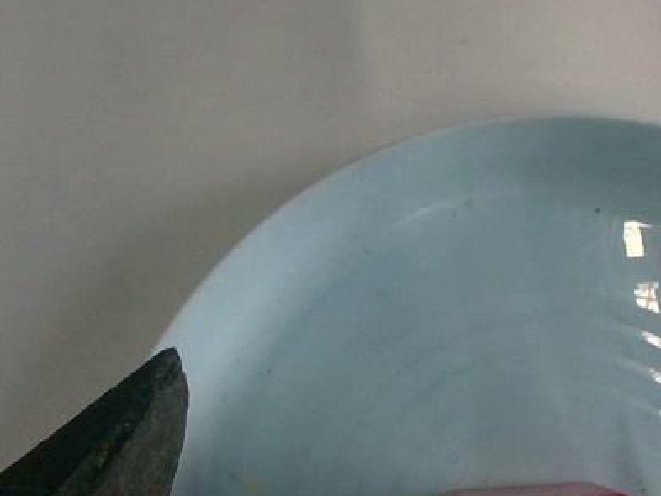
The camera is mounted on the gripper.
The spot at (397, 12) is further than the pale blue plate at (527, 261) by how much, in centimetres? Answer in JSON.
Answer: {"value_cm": 3.4}
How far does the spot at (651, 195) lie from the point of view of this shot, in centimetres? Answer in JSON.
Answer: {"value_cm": 14.8}
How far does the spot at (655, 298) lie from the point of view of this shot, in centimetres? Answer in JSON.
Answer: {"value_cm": 14.3}
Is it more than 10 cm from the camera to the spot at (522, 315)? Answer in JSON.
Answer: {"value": true}
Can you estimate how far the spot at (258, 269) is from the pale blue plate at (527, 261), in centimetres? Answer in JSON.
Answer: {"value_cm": 6.3}
